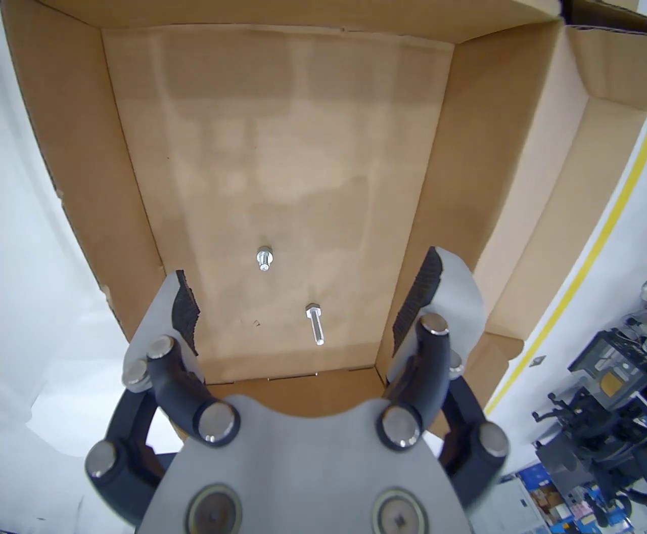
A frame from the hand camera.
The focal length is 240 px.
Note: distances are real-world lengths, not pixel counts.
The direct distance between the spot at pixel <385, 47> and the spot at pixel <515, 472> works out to 657.6 centimeters.
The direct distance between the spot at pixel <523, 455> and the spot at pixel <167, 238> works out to 553.1 centimeters.
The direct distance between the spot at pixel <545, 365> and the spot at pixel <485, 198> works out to 278.1 centimeters.
